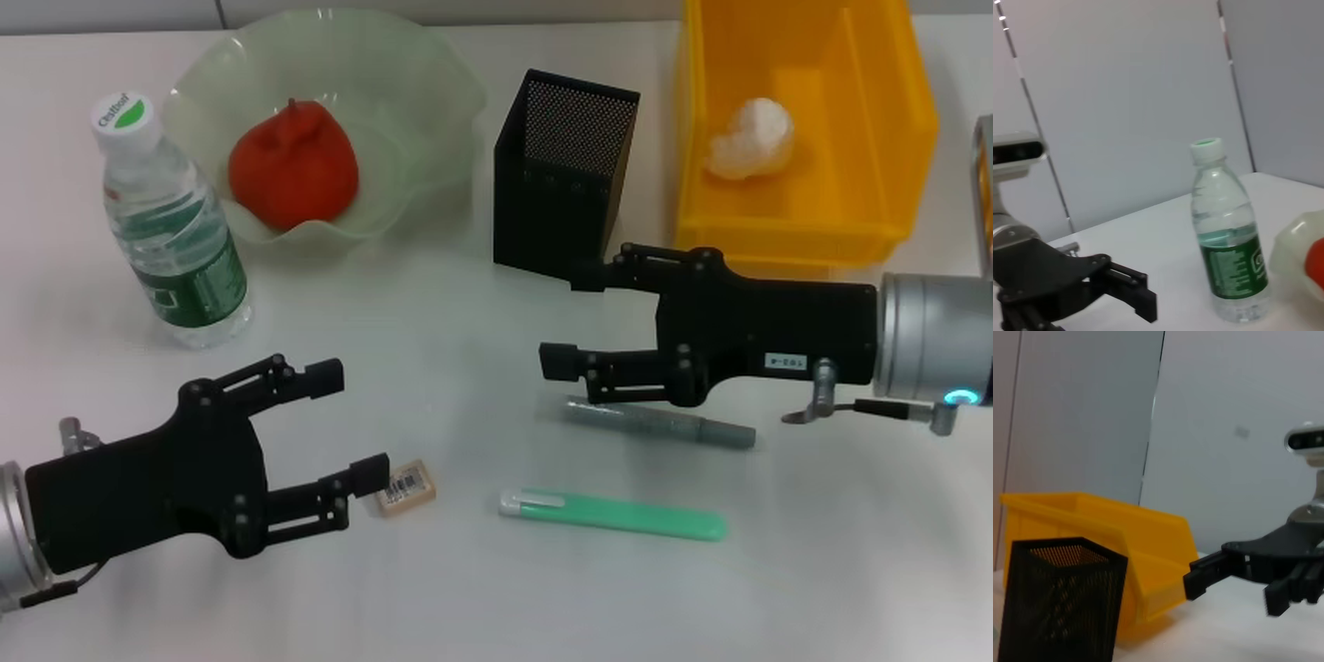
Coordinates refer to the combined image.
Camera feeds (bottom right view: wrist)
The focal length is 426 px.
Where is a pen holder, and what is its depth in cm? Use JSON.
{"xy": [1060, 599], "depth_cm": 31.9}
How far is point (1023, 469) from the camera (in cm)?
60.8
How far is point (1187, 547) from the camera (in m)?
0.53
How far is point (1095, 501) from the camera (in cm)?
60.2
